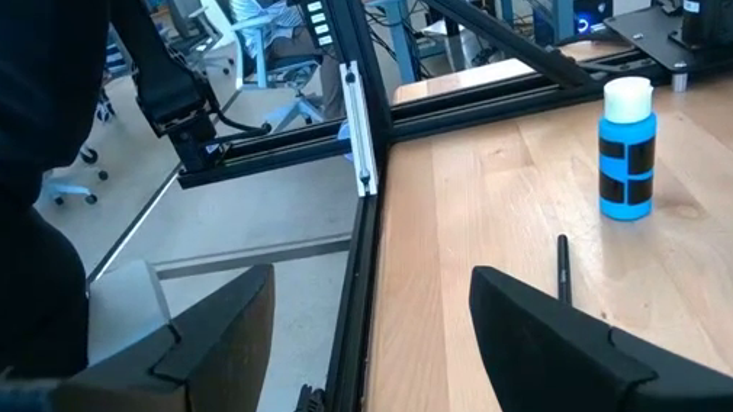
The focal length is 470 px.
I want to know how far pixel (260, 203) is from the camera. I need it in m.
I'd estimate 2.281 metres.

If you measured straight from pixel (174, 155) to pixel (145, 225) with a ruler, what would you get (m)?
Estimated: 0.854 metres.

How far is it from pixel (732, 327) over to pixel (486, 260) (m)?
Close to 0.145 metres.

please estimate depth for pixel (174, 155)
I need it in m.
It's 3.153 metres away.

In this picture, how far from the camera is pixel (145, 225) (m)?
About 2.439 metres from the camera.

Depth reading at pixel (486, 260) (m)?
Around 0.362 metres.

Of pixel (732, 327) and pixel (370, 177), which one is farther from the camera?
The farther one is pixel (370, 177).

